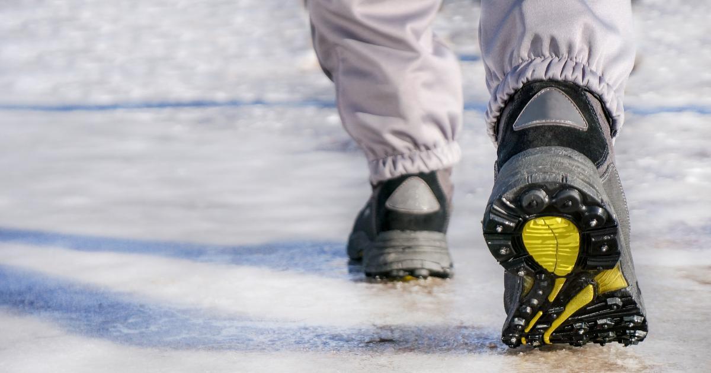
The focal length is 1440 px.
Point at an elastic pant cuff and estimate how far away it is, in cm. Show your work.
Pixel: (552, 74)
Edges: (491, 89), (612, 86)
Apparent size = √((612 - 491)² + (89 - 86)²) = 121 px
Physical size ≈ 8.0 cm
Distance = focal length × physical size / apparent size = 1440 × 8.0 / 121 = 95.2 cm
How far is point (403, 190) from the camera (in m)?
1.24
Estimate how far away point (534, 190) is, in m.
0.89
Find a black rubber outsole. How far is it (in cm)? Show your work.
Pixel: (583, 274)
Edges: (520, 186), (601, 344)
Apparent size = √((601 - 520)² + (344 - 186)²) = 178 px
Physical size ≈ 11.3 cm
Distance = focal length × physical size / apparent size = 1440 × 11.3 / 178 = 91.4 cm
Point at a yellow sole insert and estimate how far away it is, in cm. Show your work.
Pixel: (552, 243)
Edges: (530, 219), (573, 266)
Apparent size = √((573 - 530)² + (266 - 219)²) = 64 px
Physical size ≈ 4.0 cm
Distance = focal length × physical size / apparent size = 1440 × 4.0 / 64 = 90.0 cm
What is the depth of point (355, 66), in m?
1.26
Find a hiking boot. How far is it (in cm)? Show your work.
Pixel: (561, 224)
Edges: (541, 81), (578, 345)
Apparent size = √((578 - 541)² + (345 - 81)²) = 267 px
Physical size ≈ 17.2 cm
Distance = focal length × physical size / apparent size = 1440 × 17.2 / 267 = 92.8 cm
